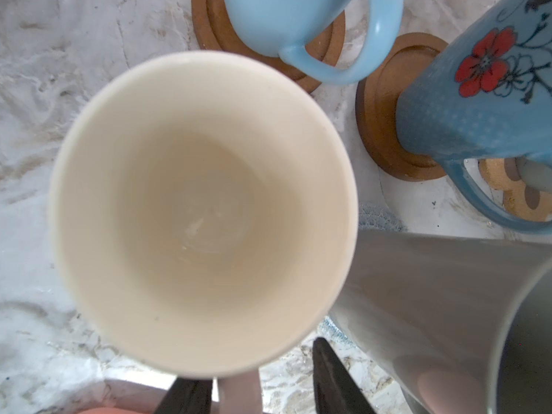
Input: Depth of pixel (x=106, y=356) from the viewer? A rough figure will do. Say it as you would aloud.
Output: Fifteen centimetres.
Input: Depth check: is pixel (x=95, y=375) in front of pixel (x=366, y=379) from the camera's point of view? Yes or no?
Output: Yes.
Input: I need to know: is pixel (x=301, y=63) nearer the camera than pixel (x=273, y=388) is? Yes or no?
Output: Yes.
Input: What's the distance from my viewpoint to pixel (x=127, y=400)? A rough figure will do. Say it as you would aloud.
Output: Fifteen centimetres.
